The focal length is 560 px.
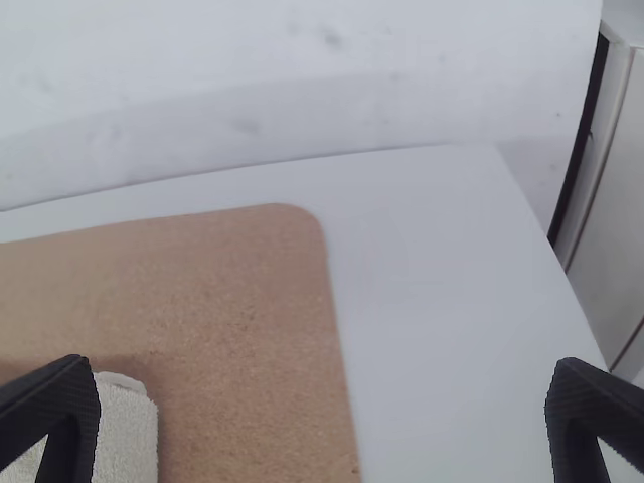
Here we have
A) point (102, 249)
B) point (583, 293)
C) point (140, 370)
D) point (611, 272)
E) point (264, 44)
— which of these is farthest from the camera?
point (583, 293)

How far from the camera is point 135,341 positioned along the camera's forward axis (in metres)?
0.372

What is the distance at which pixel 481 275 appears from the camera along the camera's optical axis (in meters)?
0.403

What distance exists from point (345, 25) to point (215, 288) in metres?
0.419

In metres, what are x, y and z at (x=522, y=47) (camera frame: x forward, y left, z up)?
(0.706, -0.279, 0.298)

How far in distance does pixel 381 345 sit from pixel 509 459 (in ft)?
0.387

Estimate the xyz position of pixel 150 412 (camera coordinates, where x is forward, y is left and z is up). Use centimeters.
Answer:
(31.3, 11.0, -9.7)

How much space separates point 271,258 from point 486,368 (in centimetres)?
18.0

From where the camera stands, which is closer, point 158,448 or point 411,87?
point 158,448

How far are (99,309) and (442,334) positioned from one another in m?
0.255

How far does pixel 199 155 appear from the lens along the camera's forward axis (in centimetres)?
79.3

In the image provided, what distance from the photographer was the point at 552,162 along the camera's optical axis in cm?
91.3

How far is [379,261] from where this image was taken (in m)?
0.416

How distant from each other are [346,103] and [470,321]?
0.468 m

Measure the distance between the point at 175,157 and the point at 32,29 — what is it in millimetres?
314

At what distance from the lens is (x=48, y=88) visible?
2.110 feet

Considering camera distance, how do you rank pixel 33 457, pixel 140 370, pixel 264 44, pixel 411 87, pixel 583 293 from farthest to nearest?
1. pixel 583 293
2. pixel 411 87
3. pixel 264 44
4. pixel 140 370
5. pixel 33 457

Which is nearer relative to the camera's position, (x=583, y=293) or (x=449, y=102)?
(x=449, y=102)

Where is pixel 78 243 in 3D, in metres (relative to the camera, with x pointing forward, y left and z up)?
(0.444, 0.220, 0.010)

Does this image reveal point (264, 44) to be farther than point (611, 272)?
No

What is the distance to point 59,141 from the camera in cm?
72.0

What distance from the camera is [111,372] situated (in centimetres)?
32.6

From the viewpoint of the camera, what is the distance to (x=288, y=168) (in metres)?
0.497
